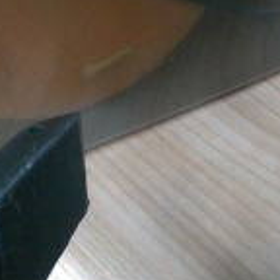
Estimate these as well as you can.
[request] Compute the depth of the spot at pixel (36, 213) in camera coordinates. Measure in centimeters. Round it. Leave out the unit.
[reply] 8
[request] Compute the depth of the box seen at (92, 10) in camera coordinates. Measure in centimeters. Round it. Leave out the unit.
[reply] 12
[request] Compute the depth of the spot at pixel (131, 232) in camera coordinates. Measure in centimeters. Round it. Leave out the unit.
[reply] 16
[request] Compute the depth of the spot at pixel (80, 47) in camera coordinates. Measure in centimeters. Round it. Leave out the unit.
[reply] 13
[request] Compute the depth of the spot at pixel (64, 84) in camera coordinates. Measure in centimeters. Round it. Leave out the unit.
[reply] 12
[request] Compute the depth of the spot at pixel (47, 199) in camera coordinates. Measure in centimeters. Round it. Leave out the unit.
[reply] 8
